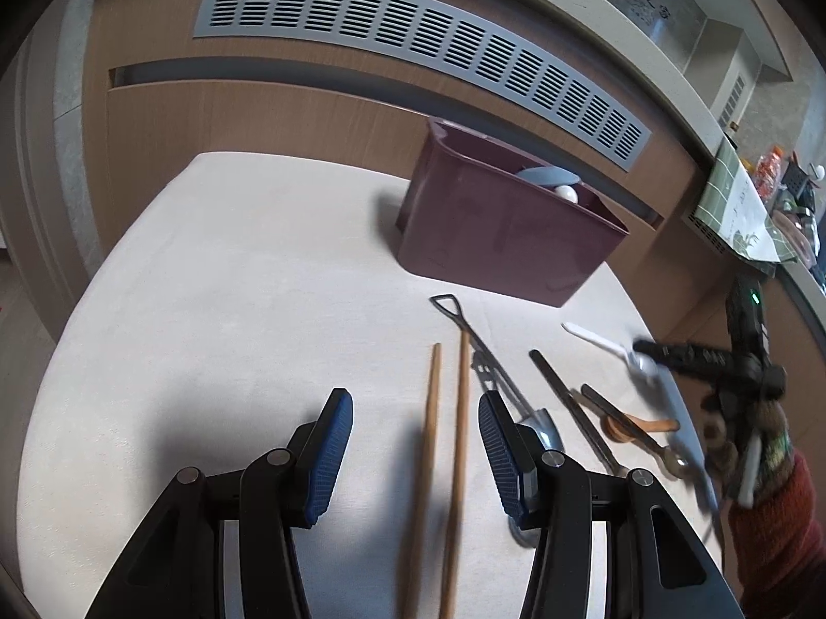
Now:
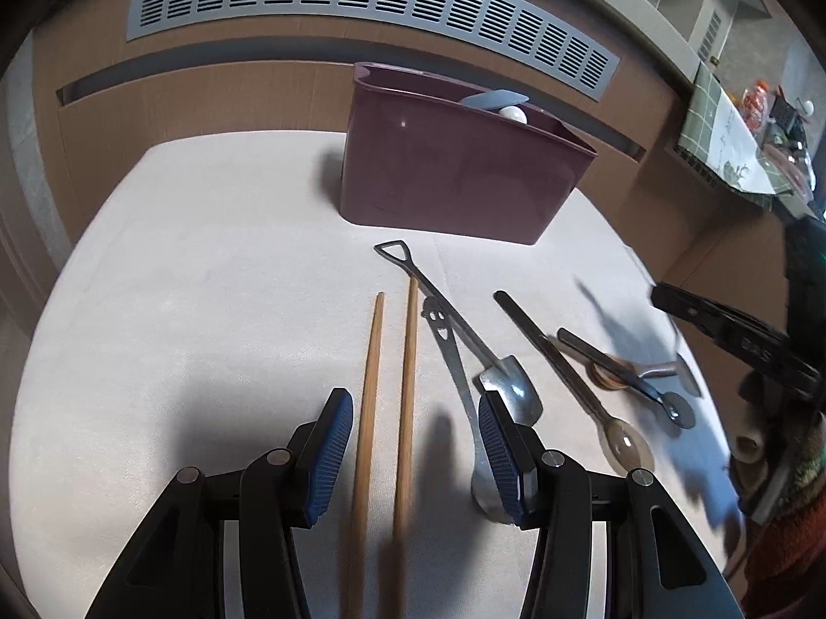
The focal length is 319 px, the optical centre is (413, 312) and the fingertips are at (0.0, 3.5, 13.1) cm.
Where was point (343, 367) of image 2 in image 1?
[401, 410]
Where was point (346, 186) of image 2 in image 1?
[408, 237]
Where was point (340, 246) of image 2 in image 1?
[398, 294]
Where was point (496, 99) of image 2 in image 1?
[553, 177]
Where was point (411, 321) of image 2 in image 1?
[463, 372]
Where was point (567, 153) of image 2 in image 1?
[605, 231]
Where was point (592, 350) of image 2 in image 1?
[608, 405]
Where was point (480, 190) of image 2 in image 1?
[527, 256]
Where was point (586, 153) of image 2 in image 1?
[620, 232]
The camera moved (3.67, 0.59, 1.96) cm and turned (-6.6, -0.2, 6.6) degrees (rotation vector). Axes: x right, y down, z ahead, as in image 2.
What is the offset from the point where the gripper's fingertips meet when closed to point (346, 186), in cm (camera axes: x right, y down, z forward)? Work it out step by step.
In image 1: (408, 237)
Lens distortion: too large to triangulate
Depth by eye ≈ 20.7 cm
Right of the camera ≈ -4.7 cm
Down from the camera ≈ -8.8 cm
Offset = (right, down, depth) - fingertips = (-4.7, -8.8, 20.7) - (0.0, 3.5, 13.1) = (-4.7, -12.3, 7.6) cm
Would closing now pinch that exact spot? no
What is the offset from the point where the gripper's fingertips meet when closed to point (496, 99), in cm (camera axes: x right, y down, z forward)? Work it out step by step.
In image 1: (553, 177)
Lens distortion: too large to triangulate
Depth by eye ≈ 17.6 cm
Right of the camera ≈ 5.7 cm
Down from the camera ≈ -14.5 cm
Offset = (right, down, depth) - fingertips = (5.7, -14.5, 17.6) - (0.0, 3.5, 13.1) = (5.7, -18.0, 4.5) cm
Would closing now pinch that exact spot? no
